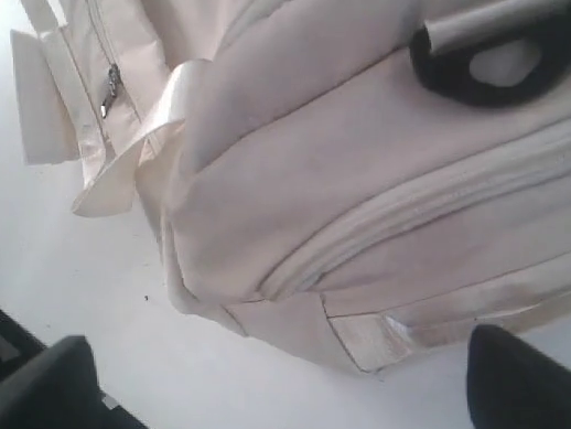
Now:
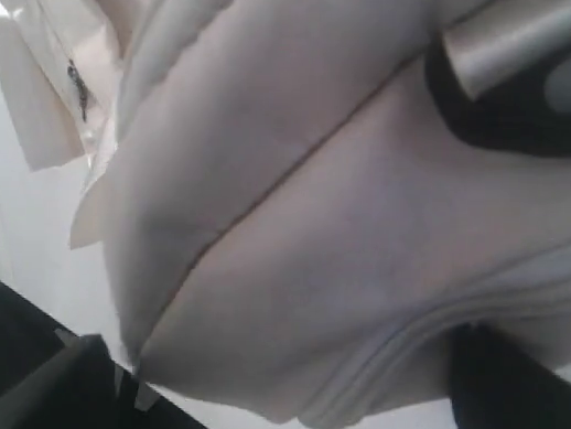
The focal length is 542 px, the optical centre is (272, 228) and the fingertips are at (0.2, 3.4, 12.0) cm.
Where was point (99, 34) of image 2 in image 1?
[150, 47]
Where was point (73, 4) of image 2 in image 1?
[130, 24]
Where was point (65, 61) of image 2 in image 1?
[106, 65]
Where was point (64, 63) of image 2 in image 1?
[104, 67]
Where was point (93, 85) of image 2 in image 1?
[130, 84]
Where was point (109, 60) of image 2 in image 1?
[156, 65]
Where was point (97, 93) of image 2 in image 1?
[133, 91]
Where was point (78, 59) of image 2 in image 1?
[123, 63]
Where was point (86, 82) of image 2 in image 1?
[125, 81]
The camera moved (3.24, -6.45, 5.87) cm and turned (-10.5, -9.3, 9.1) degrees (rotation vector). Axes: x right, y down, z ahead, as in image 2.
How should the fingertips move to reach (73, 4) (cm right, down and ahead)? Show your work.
Same point in image 1: (130, 24)
Lens distortion: small
With the camera's turn undone = (130, 24) rotated by (10.5, 9.3, -9.1) degrees = (173, -69)
Disparity in x = 173 - 73 = 100 px
Pixels from centre = 173 - 272 = -99 px
Depth = (focal length * move right - pixels from centre * move ahead) / disparity = (542 * 3.24 - (-99) * 5.87) / 100 = (1756.08 - (-581.13)) / 100 = 2337.21 / 100 = 23.4 cm
Right of the camera = (x - centre x) * depth / focal length = (73 - 272) * 23.4 / 542 = -8.6 cm
Down from the camera = (y - centre y) * depth / focal length = (4 - 228) * 23.4 / 542 = -9.7 cm
From the fingertips = (right, down, depth) - fingertips = (-8.6, -9.7, 23.4) - (0.2, 3.4, 12.0) = (-8.8, -13.1, 11.4) cm
Is that point where the fingertips would close? no
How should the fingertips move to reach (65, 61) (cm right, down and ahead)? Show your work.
Same point in image 1: (106, 65)
Lens distortion: small
With the camera's turn undone = (106, 65) rotated by (10.5, 9.3, -9.1) degrees = (158, -18)
Disparity in x = 158 - 65 = 93 px
Pixels from centre = 158 - 272 = -114 px
Depth = (focal length * move right - pixels from centre * move ahead) / disparity = (542 * 3.24 - (-114) * 5.87) / 93 = (1756.08 - (-669.18)) / 93 = 2425.26 / 93 = 26.1 cm
Right of the camera = (x - centre x) * depth / focal length = (65 - 272) * 26.1 / 542 = -10.0 cm
Down from the camera = (y - centre y) * depth / focal length = (61 - 228) * 26.1 / 542 = -8.0 cm
From the fingertips = (right, down, depth) - fingertips = (-10.0, -8.0, 26.1) - (0.2, 3.4, 12.0) = (-10.2, -11.4, 14.1) cm
Is that point where the fingertips would close? no
